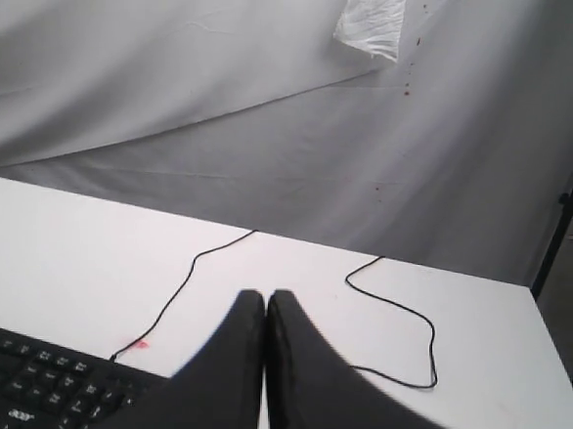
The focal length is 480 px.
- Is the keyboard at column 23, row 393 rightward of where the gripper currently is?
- Nope
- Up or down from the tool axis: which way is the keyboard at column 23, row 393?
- For pointing at the keyboard at column 23, row 393, the required vertical shift in the gripper frame is down.
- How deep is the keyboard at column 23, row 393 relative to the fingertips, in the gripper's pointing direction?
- Depth-wise, along the approach, the keyboard at column 23, row 393 lies in front of the fingers by 24.5 centimeters.
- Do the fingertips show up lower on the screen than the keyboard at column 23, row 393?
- Nope.
